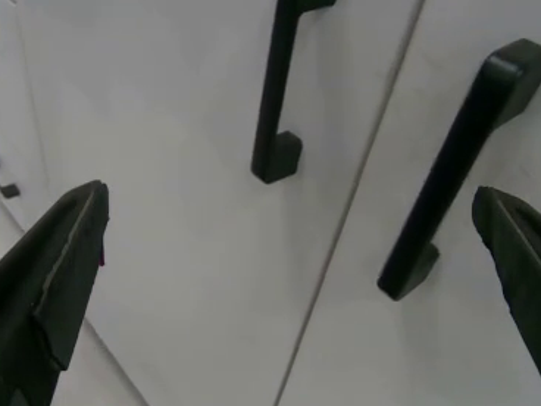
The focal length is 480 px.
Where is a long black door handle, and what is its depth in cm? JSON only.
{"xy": [513, 71], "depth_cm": 13.4}
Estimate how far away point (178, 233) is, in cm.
36.7
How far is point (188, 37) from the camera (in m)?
0.258
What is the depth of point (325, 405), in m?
0.319
